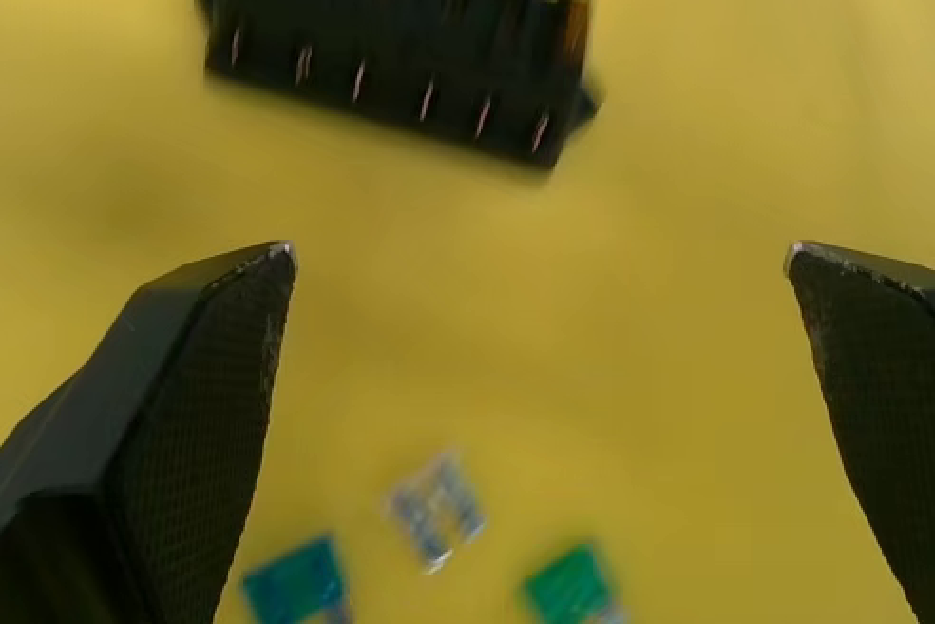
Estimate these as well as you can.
### If the teal fuse near 295,586 shifted slightly right in the frame, would the horizontal distance between the teal fuse near 295,586 and the grey fuse near 436,503 shrink?
yes

### If the wrist rolled 180 degrees so the camera is upside down, would the teal fuse near 295,586 show up to the left or right of the grey fuse near 436,503?
right

